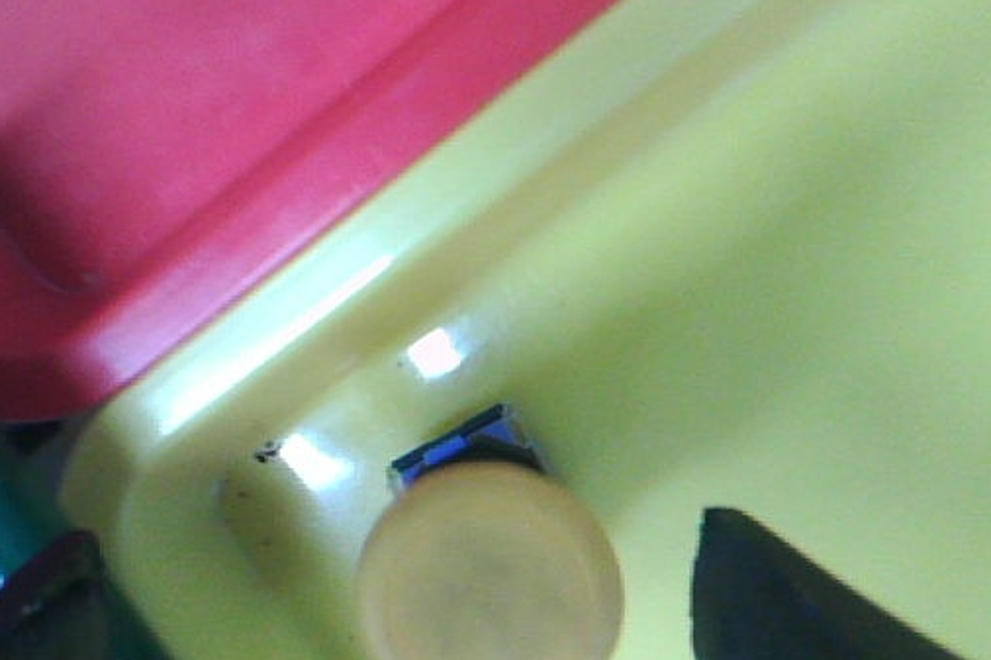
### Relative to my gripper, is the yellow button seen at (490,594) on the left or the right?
right

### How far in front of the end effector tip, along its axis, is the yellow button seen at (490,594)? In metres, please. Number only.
0.017

